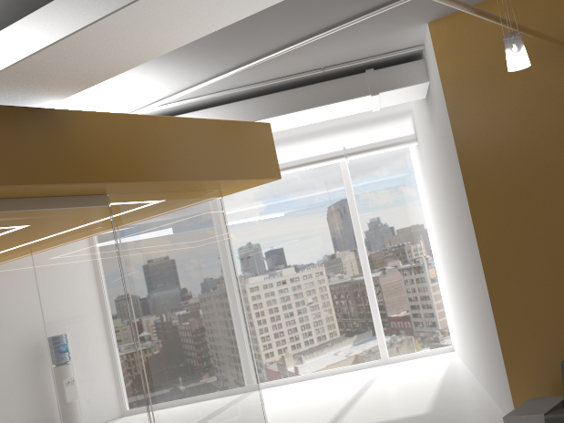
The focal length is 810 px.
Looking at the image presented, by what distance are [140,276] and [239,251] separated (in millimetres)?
8789

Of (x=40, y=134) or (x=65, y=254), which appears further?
(x=65, y=254)

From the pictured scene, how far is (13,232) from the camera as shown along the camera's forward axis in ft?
23.9

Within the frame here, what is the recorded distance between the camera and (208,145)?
8832 mm

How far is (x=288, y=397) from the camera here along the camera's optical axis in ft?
48.7

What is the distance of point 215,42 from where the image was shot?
801cm

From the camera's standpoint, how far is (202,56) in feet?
27.4

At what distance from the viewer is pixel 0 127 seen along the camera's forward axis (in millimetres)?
6804

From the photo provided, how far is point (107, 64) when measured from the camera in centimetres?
650

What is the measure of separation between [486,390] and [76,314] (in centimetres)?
620

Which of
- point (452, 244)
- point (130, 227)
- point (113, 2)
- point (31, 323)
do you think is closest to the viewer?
point (113, 2)

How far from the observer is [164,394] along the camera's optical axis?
8.23 metres

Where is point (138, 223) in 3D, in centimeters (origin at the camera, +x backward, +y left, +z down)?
(-845, 150, 13)

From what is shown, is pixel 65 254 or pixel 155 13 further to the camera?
pixel 65 254

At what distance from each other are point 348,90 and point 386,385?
19.3 feet

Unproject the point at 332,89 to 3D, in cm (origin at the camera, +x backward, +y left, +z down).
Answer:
(-1007, -63, -152)

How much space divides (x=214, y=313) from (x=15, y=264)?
8.30ft

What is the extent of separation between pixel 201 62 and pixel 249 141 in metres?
1.23

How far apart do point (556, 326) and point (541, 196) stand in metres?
1.33

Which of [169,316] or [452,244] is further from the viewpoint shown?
[452,244]

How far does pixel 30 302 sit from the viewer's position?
7.25m

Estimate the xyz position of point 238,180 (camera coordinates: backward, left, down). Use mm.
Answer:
(-9183, 495, -346)

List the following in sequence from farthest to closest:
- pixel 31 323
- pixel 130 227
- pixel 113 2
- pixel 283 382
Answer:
pixel 283 382 > pixel 130 227 > pixel 31 323 > pixel 113 2
